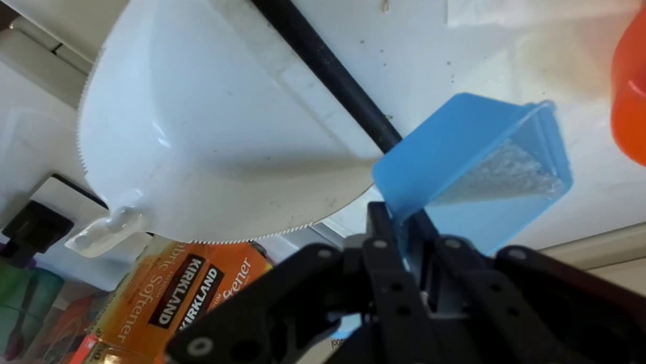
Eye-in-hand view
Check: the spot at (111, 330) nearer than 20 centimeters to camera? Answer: no
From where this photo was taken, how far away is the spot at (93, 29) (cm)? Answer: Estimated at 29.1 centimeters.
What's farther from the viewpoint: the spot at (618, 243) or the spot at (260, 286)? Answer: The spot at (618, 243), it's more distant.
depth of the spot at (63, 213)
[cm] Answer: Approximately 52.7 centimeters.
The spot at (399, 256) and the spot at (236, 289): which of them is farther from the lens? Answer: The spot at (236, 289) is the more distant one.
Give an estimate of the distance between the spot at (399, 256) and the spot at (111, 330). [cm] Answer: Straight line: 36.2 centimeters.
